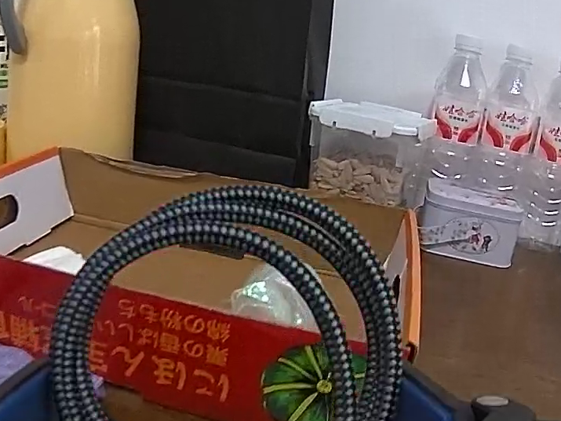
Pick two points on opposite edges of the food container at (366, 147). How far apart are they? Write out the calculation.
Real size ≈ 12.1 cm
Edges: (313, 145), (426, 160)
Size in pixels = √((426 - 313)² + (160 - 145)²) = 114 px
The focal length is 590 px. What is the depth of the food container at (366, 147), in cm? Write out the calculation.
Distance from the camera = focal length × real size / size in pixels = 590 × 12.1 / 114 = 62.6 cm
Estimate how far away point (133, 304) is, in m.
0.292
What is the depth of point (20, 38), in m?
0.520
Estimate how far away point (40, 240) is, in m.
0.504
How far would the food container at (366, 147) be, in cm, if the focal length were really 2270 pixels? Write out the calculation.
Distance from the camera = focal length × real size / size in pixels = 2270 × 12.1 / 114 = 240.9 cm
